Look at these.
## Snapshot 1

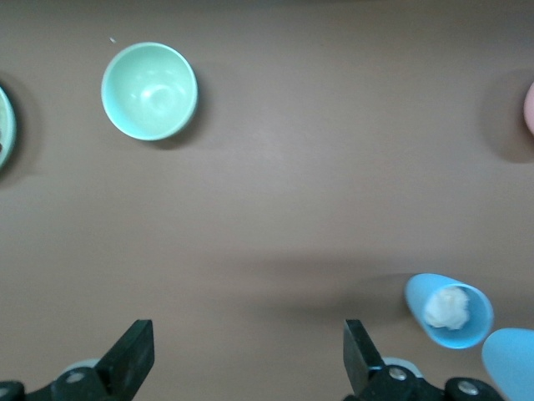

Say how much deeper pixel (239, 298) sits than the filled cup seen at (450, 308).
Approx. 7.7 cm

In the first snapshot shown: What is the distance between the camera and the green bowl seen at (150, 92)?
Approx. 48.8 cm

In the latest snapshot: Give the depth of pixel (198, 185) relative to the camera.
Approx. 50.5 cm

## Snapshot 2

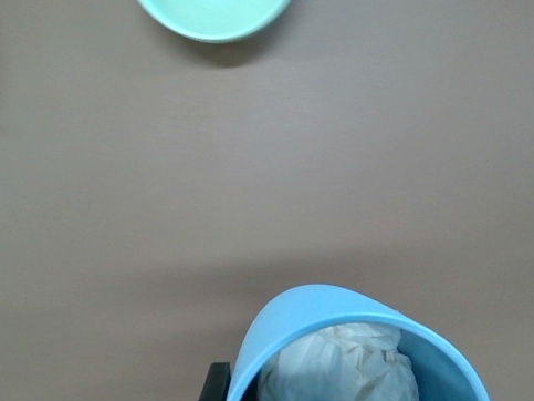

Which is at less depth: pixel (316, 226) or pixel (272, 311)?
Pixel (272, 311)

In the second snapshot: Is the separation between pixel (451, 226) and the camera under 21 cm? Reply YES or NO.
NO

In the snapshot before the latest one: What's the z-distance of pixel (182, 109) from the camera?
Approx. 48.1 cm

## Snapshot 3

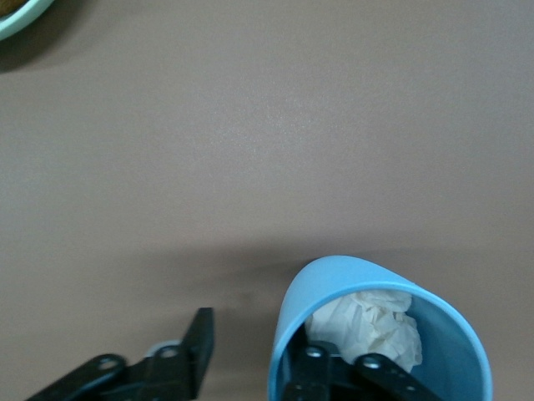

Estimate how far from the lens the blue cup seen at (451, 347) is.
Approx. 13.4 cm

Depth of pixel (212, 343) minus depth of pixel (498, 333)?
Approx. -5.1 cm

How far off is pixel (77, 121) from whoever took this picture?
Approx. 21.4 cm

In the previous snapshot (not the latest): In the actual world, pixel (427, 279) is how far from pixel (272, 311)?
Approx. 27.3 cm

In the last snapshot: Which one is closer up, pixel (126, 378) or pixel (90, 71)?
Pixel (126, 378)

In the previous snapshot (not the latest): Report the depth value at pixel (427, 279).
Approx. 40.5 cm

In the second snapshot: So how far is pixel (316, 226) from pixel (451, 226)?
Approx. 12.7 cm

